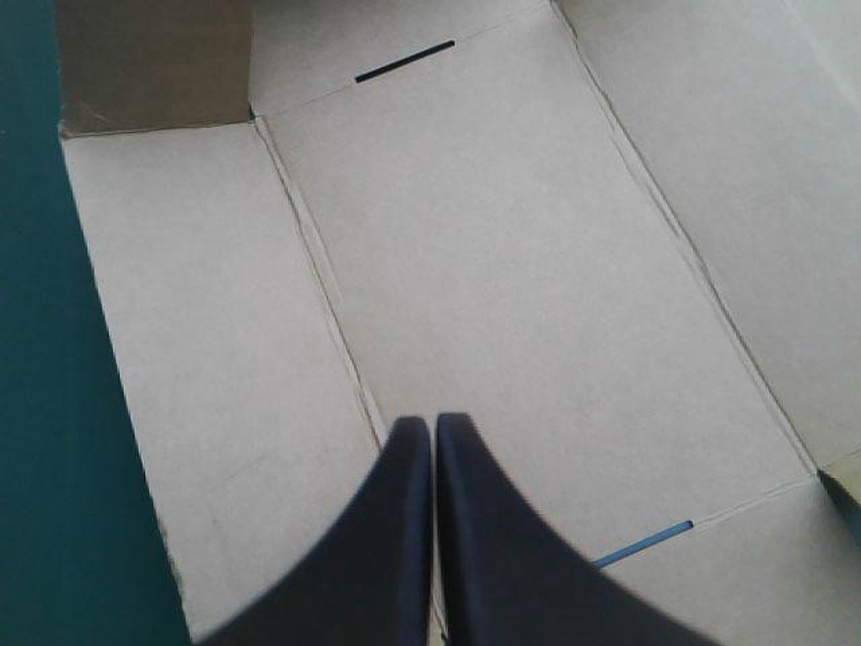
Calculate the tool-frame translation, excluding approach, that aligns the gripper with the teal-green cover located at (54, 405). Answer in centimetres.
18.8 to the left, 10.4 down
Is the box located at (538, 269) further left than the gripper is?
no
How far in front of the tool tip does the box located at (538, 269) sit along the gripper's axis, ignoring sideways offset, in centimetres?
21.8
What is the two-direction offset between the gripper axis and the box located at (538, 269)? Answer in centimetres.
5.8 to the right, 3.8 down
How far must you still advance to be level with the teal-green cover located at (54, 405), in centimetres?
19.9
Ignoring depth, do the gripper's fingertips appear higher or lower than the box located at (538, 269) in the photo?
lower
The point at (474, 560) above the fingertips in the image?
no
